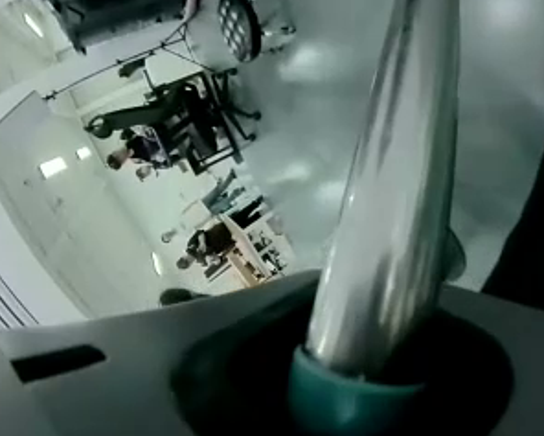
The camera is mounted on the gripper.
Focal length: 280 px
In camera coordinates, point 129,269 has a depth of 6.70 m.
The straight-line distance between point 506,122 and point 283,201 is 2.32 m.
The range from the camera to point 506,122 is 0.55 m.
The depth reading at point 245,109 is 2.23 m.
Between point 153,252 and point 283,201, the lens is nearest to point 283,201.
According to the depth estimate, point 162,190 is 7.05 m from the camera.
